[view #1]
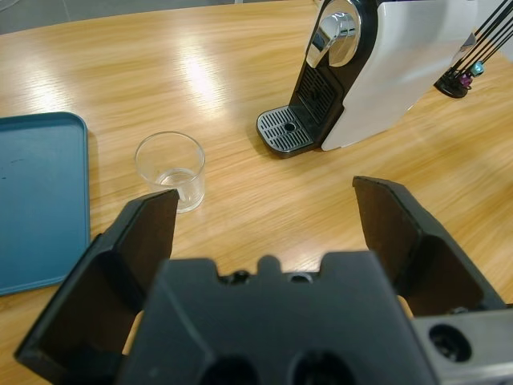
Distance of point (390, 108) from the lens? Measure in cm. 37.5 cm
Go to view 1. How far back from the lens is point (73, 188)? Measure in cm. 30.0 cm
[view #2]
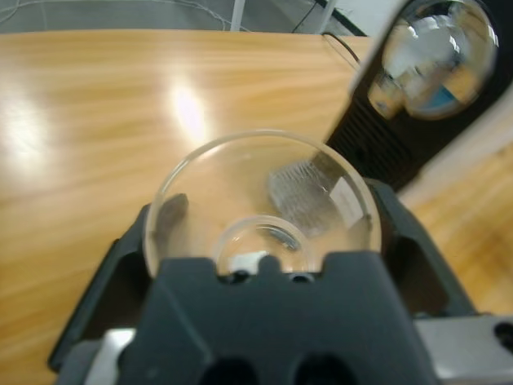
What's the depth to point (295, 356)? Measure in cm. 4.0 cm
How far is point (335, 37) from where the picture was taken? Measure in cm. 57.4 cm
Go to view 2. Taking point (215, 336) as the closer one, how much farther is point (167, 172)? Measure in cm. 21.4 cm
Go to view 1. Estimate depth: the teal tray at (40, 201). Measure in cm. 28.6 cm
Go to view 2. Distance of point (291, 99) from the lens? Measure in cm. 39.3 cm
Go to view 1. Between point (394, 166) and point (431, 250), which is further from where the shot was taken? point (394, 166)
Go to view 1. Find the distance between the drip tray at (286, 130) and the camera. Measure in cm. 38.1 cm
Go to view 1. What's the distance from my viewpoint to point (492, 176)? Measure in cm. 47.8 cm
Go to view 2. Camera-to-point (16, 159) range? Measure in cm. 22.4 cm
